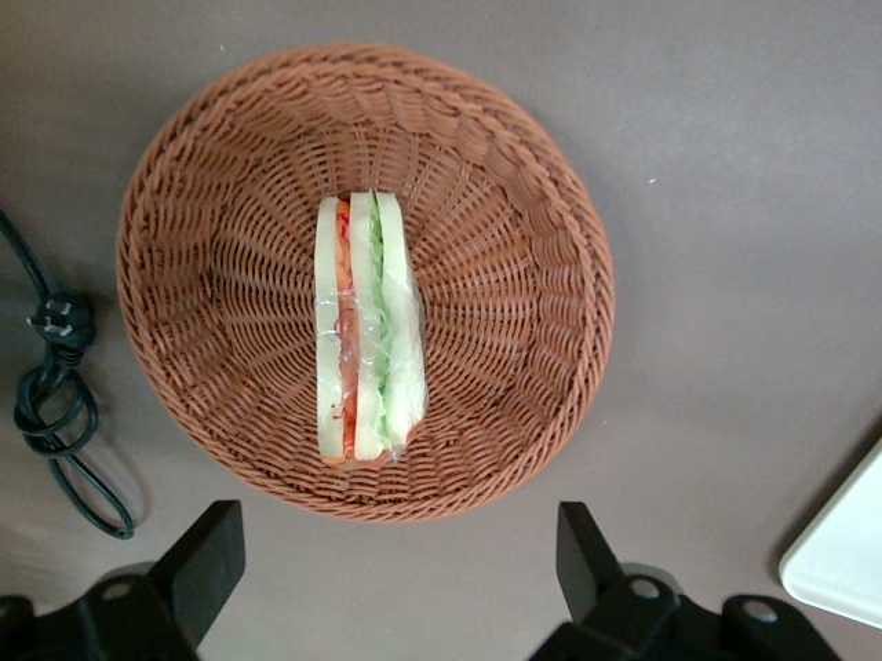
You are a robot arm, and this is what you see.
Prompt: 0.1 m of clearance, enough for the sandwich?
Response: Yes

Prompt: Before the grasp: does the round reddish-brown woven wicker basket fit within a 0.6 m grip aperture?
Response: Yes

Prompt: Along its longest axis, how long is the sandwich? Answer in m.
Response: 0.15

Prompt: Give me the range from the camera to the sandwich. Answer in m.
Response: 0.27

